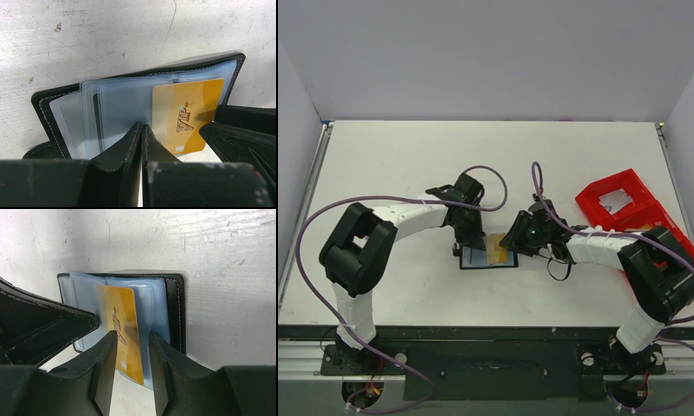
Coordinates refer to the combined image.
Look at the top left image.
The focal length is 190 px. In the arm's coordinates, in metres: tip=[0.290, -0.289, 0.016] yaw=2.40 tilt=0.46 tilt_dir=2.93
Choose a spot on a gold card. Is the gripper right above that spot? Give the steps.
Gold card: pixel (186, 112)
Where the gripper would land: (138, 120)
Offset right in the picture: about 0.038 m
Offset up in the picture: about 0.006 m
Picture right, in the arm's axes = (cos(yaw), sin(yaw)) = (cos(2.40), sin(2.40)) = (-0.737, 0.675)
Picture up, in the arm's axes = (-sin(yaw), cos(yaw)) = (-0.675, -0.737)
Move = offset right * picture right + offset up * picture up = 0.038 * (-0.737, 0.675) + 0.006 * (-0.675, -0.737) = (-0.032, 0.021) m
New position = tip + move = (0.290, -0.289) + (-0.032, 0.021) = (0.258, -0.268) m
Length of the move = sqrt((-0.032)^2 + 0.021^2) = 0.038 m
Lined up (within 0.02 m)? 0.038 >= 0.02, so no
